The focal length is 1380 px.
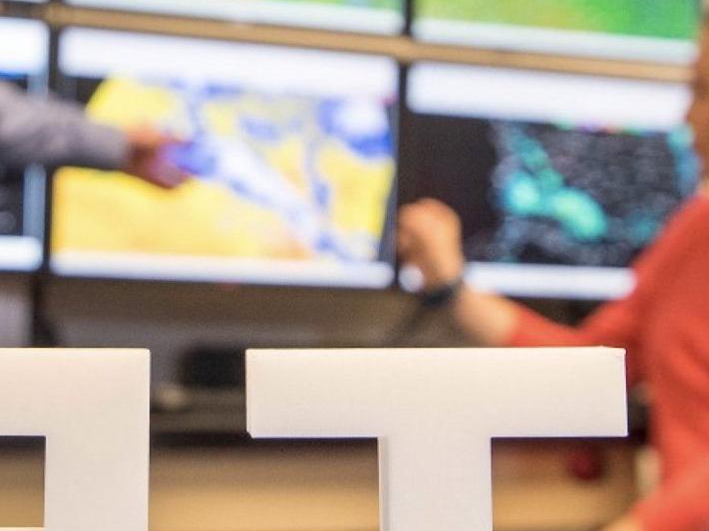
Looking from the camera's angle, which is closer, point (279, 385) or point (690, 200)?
point (279, 385)

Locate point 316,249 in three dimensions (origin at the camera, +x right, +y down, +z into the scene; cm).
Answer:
(-8, -3, 272)

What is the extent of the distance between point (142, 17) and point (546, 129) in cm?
89

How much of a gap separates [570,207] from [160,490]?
113cm

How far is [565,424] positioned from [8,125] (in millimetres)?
1875

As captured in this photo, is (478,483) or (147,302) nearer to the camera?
(478,483)

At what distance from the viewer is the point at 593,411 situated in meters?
0.63

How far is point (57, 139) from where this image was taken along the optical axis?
238cm

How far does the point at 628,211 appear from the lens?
3.04m

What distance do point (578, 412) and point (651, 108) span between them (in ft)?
8.34

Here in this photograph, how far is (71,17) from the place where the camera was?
2.56 meters

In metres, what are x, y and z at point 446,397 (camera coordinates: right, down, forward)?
(0.04, 0.06, 0.62)

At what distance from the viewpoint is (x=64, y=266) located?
2513mm

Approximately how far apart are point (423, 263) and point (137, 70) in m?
0.66

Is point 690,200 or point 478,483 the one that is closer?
point 478,483

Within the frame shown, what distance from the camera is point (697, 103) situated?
7.55 feet

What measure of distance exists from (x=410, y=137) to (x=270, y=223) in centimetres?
36

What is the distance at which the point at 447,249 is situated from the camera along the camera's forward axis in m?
2.71

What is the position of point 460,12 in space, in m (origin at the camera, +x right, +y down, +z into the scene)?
(0.21, -0.52, 2.95)

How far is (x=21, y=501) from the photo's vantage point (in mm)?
2245

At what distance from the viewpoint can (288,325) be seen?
2772 mm
